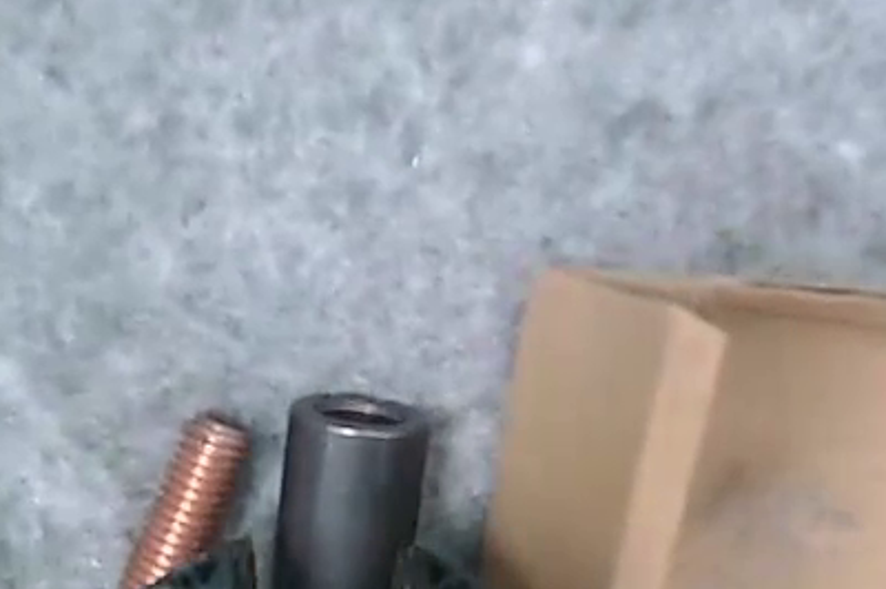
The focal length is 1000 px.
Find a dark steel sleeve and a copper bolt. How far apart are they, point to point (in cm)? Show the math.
Dark steel sleeve: at (344, 539), depth ≈ 12.3 cm
Copper bolt: at (180, 505), depth ≈ 12.6 cm
Gap across the image ≈ 2.1 cm
Depth gap = 12.6 - 12.3 = 0.3 cm
Total distance = √(gap across the image² + depth gap²) = √(2.1² + 0.3²) = 2.1 cm
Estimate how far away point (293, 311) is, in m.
0.132
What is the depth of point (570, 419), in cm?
11.9
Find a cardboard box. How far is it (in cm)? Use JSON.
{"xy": [599, 483], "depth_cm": 11.0}
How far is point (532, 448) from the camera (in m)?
0.128
